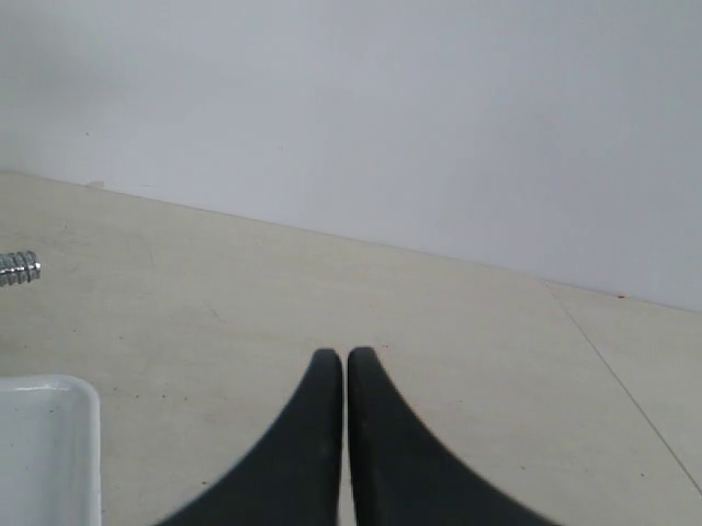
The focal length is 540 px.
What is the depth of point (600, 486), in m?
0.411
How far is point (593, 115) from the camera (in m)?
0.639
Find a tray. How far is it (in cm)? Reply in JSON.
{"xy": [44, 437], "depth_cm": 33.6}
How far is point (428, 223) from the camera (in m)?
0.702
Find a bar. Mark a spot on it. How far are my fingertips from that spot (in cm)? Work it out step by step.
Where the fingertips would meet: at (356, 391), depth ~ 12.0 cm
Bar: at (19, 267), depth ~ 40.3 cm
Ahead = object depth - fingertip depth = 40.3 - 12.0 = 28.3 cm
Right of the fingertips ~ -24.5 cm
Down from the fingertips ~ -1.3 cm
Total distance = sqrt(ahead**2 + right**2 + down**2) = sqrt(28.3**2 + (-24.5)**2 + (-1.3)**2) = 37.5 cm
